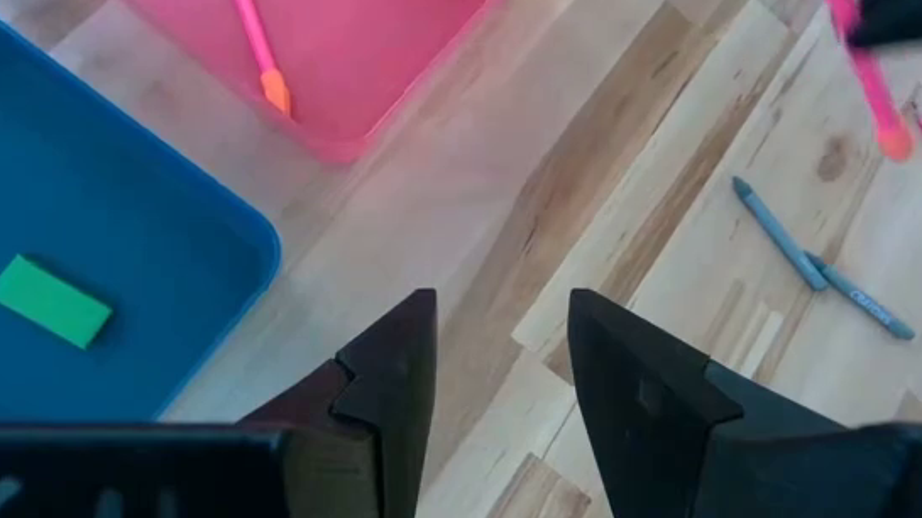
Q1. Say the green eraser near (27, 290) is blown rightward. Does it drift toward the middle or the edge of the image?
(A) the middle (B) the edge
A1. (A) the middle

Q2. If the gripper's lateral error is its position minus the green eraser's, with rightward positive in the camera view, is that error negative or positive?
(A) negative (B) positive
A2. (B) positive

